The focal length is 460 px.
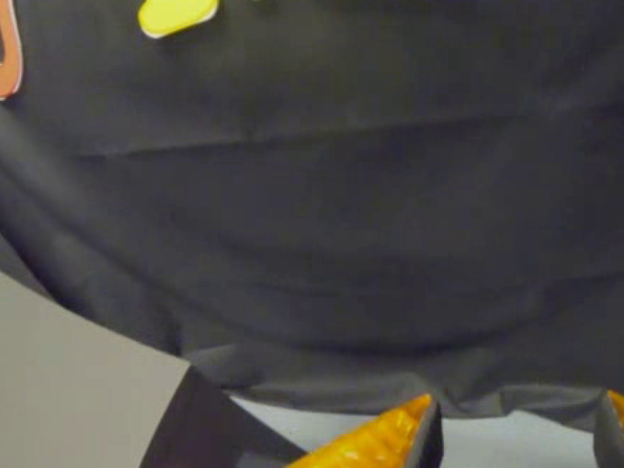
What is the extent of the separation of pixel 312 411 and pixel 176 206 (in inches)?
32.27

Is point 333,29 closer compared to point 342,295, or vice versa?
point 333,29

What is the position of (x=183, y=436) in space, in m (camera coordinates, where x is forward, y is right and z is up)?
(0.244, -0.094, -0.131)

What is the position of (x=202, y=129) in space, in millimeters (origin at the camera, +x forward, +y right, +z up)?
(545, -147, 138)

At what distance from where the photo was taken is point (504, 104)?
38.7 cm

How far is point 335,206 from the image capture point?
22.59 inches

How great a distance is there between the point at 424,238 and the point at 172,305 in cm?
67.6

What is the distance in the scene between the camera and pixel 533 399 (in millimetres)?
846

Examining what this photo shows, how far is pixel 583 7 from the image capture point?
28.7 cm

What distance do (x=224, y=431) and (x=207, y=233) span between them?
0.476 metres

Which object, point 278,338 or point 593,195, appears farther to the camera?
point 278,338

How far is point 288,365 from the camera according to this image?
1.154m

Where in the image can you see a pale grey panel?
(47, 411)

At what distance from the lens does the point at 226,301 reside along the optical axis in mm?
896

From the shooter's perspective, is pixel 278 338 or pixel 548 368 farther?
pixel 278 338

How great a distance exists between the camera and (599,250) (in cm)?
48.7

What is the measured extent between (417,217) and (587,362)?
1.518ft

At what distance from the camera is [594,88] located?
33.9 cm
